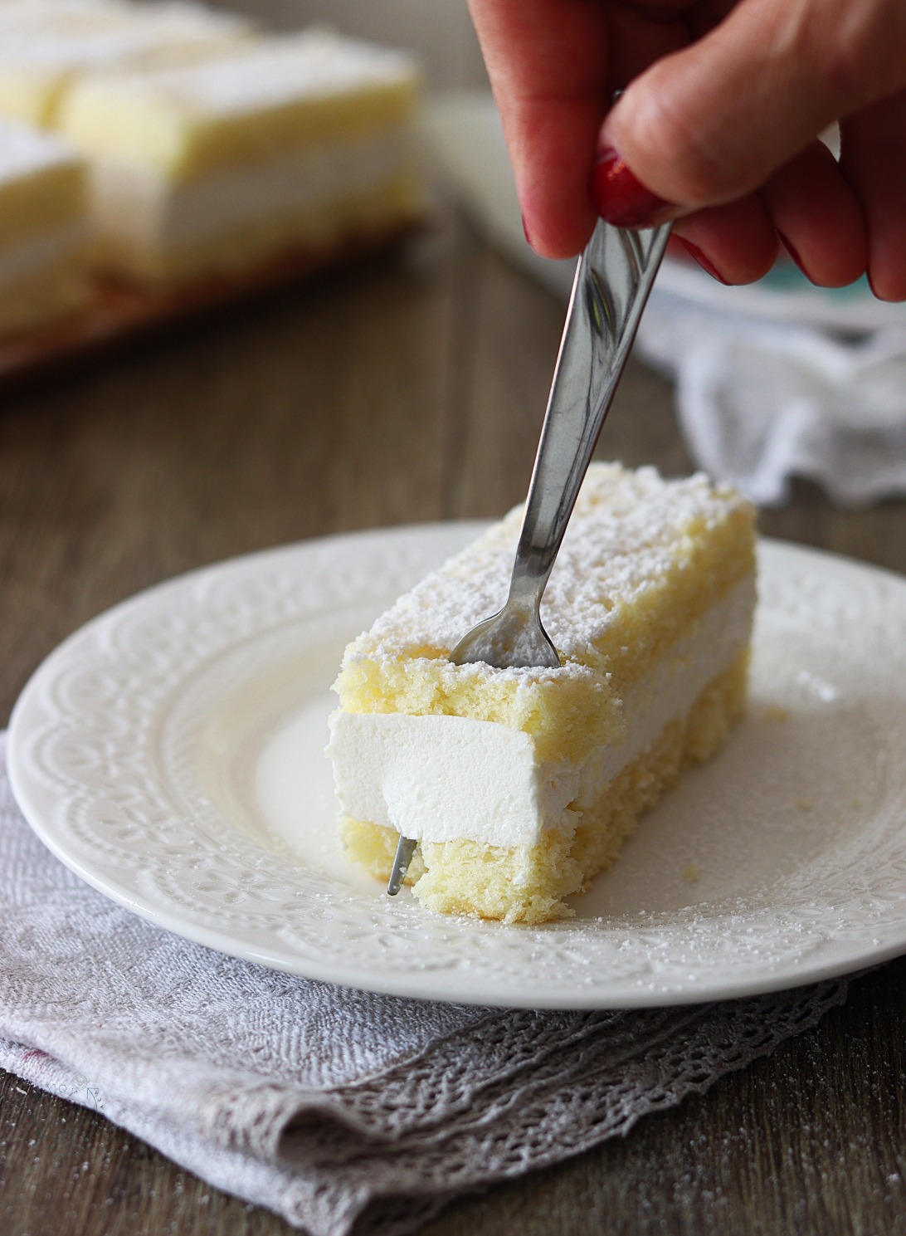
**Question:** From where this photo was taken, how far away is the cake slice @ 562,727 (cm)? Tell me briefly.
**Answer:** From the lens, the cake slice @ 562,727 is about 36.3cm away.

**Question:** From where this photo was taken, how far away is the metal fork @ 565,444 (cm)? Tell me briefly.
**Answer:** From the lens, the metal fork @ 565,444 is about 35.7cm away.

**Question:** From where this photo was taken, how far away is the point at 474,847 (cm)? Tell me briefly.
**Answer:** From the lens, the point at 474,847 is about 37.0cm away.

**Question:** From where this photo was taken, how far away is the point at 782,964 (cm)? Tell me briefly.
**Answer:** From the lens, the point at 782,964 is about 33.7cm away.

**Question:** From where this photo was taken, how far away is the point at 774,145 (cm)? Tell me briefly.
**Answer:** From the lens, the point at 774,145 is about 31.4cm away.

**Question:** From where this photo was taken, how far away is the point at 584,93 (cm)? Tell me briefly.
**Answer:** From the lens, the point at 584,93 is about 37.0cm away.

